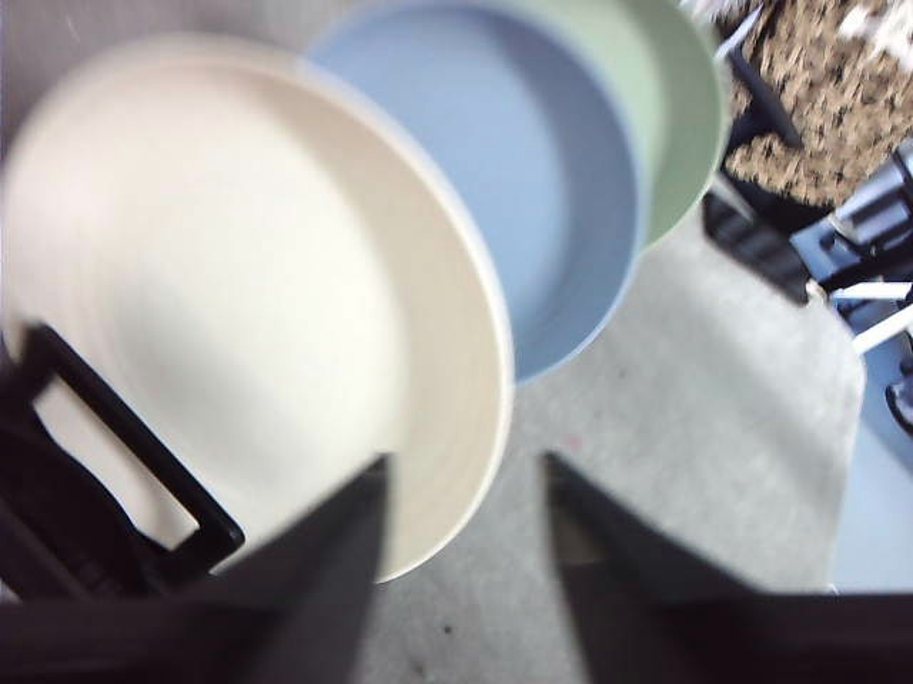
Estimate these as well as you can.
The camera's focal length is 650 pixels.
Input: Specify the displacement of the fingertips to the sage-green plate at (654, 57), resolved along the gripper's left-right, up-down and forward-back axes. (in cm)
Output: 11.8 centimeters to the right, 9.7 centimeters up and 33.2 centimeters forward, gripper frame.
